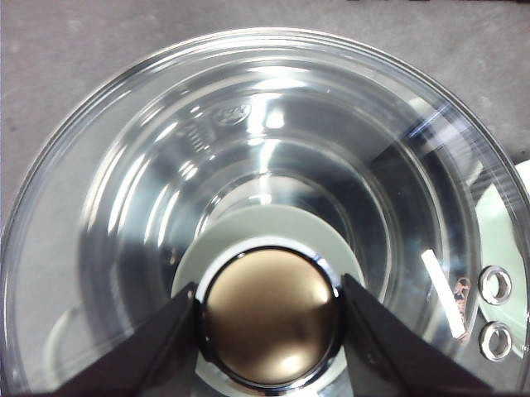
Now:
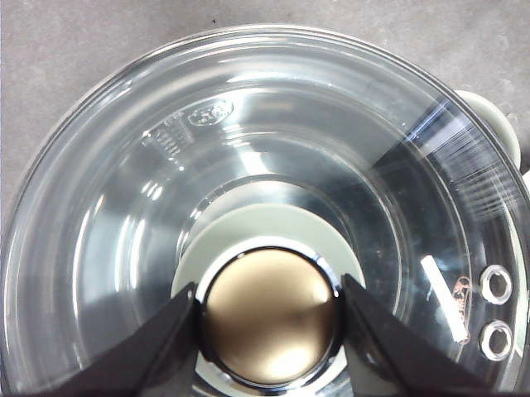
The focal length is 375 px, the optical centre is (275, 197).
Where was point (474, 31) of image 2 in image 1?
[456, 55]
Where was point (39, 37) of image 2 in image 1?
[81, 56]
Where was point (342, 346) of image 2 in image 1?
moved
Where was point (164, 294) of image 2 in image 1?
hidden
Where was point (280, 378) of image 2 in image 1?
moved
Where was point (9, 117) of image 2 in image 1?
[53, 122]
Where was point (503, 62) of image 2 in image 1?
[481, 82]
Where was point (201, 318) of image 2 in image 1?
moved
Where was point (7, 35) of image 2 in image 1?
[53, 53]
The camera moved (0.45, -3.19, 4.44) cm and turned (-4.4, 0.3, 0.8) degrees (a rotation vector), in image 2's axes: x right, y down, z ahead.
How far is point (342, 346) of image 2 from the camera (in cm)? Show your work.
Same point in image 1: it moved, so can't triangulate
Estimated depth ~ 11.2 cm
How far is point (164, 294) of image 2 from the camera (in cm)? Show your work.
Same point in image 1: hidden, so can't triangulate
Estimated depth ~ 22.6 cm
